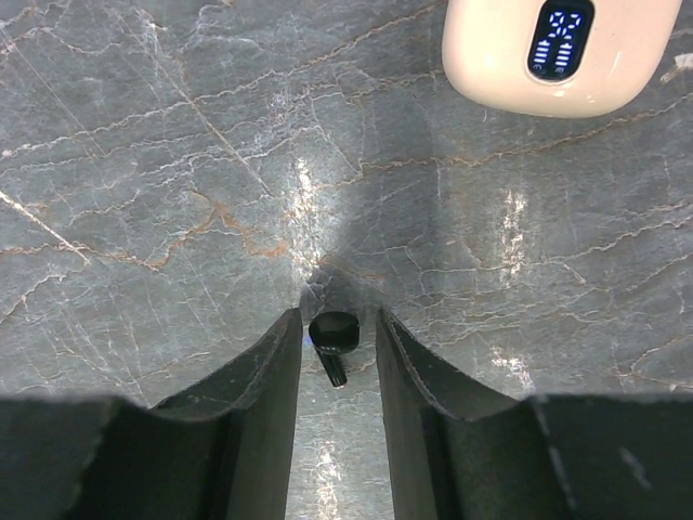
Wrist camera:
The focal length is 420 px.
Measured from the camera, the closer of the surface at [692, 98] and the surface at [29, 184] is the surface at [692, 98].
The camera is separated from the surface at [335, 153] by 139 millimetres.
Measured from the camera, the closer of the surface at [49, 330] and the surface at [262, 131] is the surface at [262, 131].
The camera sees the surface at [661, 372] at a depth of 141 millimetres.
